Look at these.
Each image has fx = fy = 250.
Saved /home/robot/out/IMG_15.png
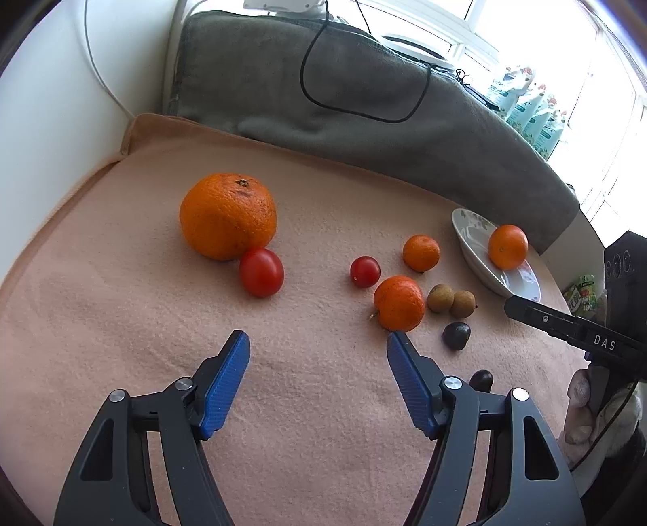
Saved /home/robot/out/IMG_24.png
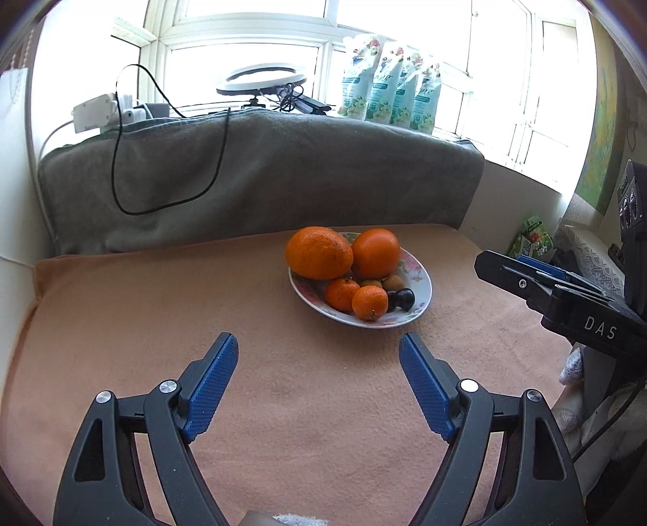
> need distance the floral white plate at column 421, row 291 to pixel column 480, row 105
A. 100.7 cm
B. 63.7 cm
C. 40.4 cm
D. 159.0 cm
D
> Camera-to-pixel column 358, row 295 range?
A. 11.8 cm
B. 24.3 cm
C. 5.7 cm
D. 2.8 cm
B
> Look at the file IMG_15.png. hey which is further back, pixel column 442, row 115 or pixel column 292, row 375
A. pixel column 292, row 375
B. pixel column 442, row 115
B
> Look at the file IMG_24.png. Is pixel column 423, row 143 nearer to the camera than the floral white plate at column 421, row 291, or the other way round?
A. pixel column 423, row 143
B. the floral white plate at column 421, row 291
B
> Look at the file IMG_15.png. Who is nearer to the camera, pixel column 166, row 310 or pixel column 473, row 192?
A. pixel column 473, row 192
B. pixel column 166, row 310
B
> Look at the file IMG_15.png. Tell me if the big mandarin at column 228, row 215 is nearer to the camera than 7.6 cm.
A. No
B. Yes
A
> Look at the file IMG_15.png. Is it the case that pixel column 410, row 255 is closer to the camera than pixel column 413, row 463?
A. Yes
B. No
B
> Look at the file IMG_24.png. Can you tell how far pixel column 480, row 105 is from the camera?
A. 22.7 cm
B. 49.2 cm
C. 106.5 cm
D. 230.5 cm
C
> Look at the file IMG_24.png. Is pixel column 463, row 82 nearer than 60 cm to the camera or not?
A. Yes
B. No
B
